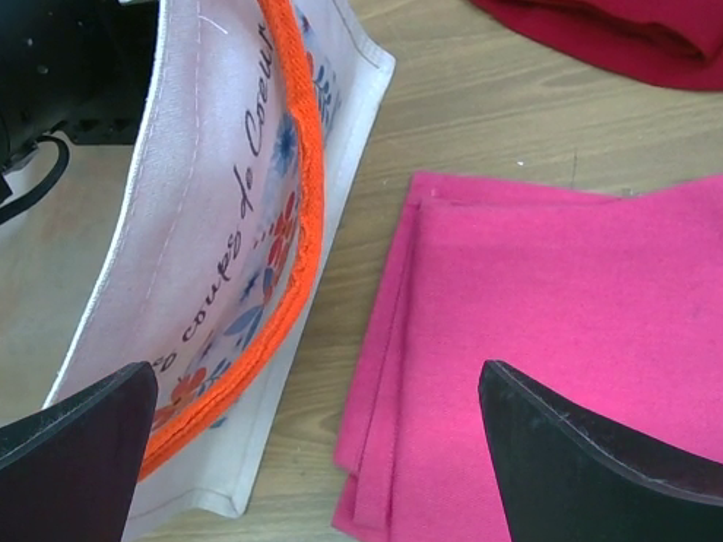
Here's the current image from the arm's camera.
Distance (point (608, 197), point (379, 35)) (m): 0.203
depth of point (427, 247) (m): 0.345
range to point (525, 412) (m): 0.114
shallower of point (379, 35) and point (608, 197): point (608, 197)
